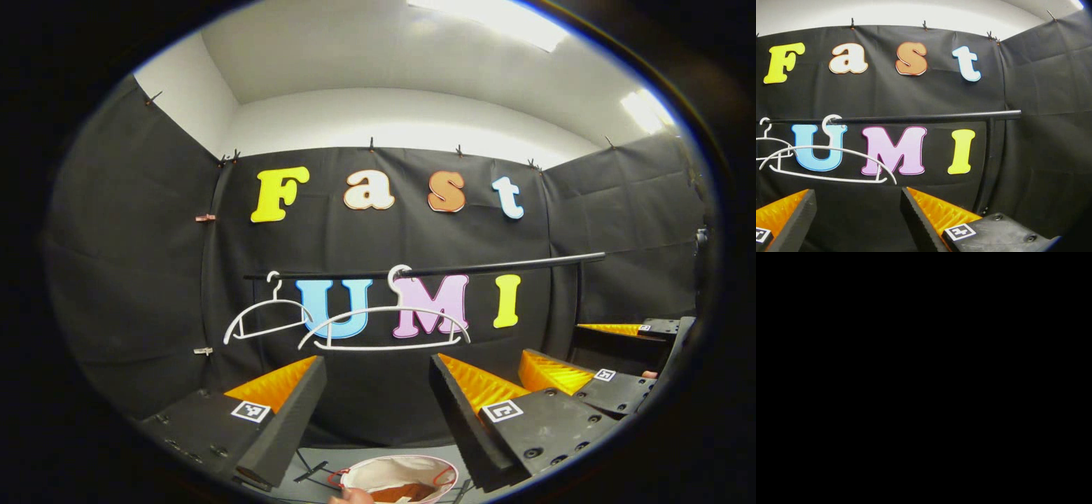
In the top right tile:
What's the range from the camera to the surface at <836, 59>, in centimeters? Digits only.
87.3
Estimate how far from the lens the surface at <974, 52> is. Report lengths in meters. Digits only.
1.229
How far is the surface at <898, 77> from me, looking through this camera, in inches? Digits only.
39.7
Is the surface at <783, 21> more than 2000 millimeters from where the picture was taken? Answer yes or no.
No
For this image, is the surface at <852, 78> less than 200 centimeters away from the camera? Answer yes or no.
Yes
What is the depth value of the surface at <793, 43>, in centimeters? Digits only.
75.5
